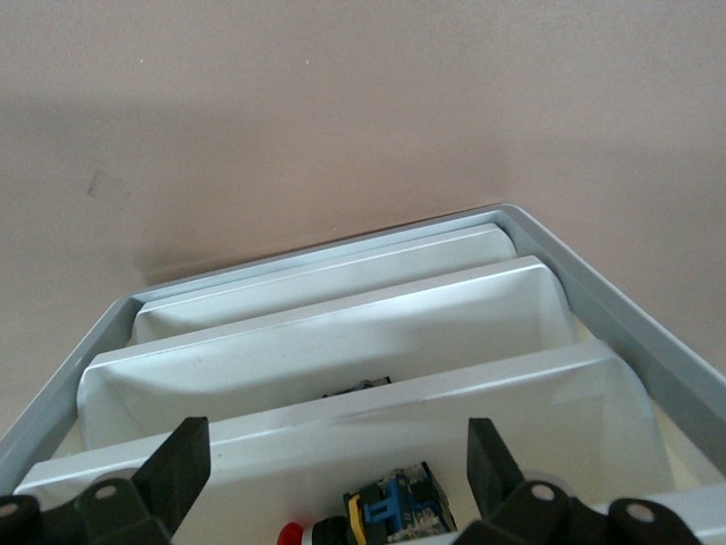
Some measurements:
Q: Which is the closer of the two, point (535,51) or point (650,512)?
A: Looks like point (650,512).
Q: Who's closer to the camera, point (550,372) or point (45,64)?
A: Point (550,372) is closest.
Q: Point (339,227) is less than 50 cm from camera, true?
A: yep
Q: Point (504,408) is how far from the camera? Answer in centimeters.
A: It's about 17.9 cm away.
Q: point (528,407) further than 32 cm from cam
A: nope
